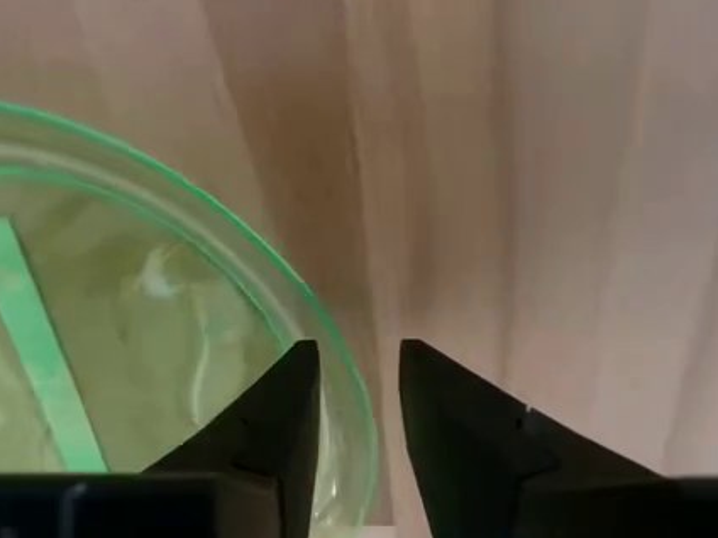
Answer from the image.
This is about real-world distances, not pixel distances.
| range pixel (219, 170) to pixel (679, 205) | 8 centimetres. |
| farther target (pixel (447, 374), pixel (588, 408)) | Pixel (588, 408). |
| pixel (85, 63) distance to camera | 9 centimetres. |
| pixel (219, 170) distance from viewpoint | 10 centimetres. |
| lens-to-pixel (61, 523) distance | 3 centimetres. |
